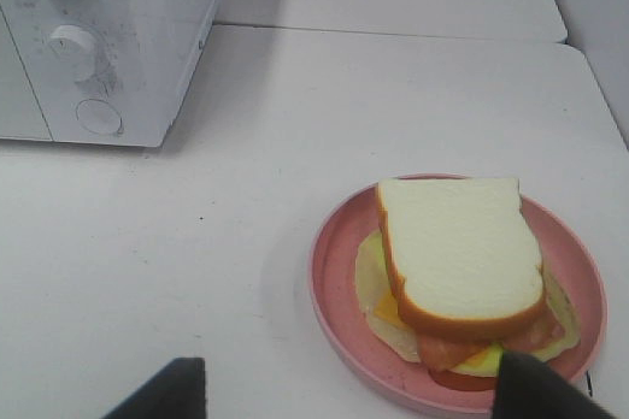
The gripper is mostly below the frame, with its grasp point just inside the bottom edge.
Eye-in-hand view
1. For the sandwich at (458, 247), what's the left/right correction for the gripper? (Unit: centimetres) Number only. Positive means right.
+7.7
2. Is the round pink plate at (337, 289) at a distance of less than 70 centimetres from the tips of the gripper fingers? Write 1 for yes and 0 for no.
1
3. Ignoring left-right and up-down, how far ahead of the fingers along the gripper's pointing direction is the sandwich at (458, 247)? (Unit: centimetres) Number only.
26.6
